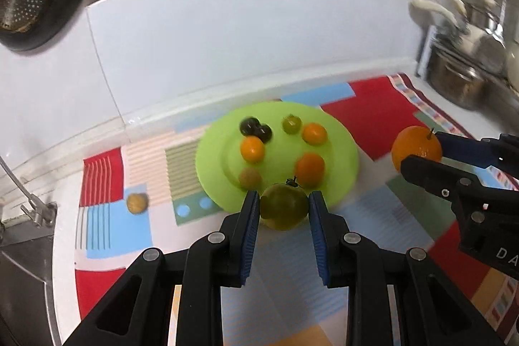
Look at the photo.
Point to a green fruit, then give the depth in metres.
283,206, 0.109 meters
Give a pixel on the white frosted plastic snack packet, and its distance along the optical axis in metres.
no white frosted plastic snack packet visible
Give a pixel on a green plate, and its distance along the optical axis in metres.
343,145, 0.303 meters
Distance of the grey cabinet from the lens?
not in frame
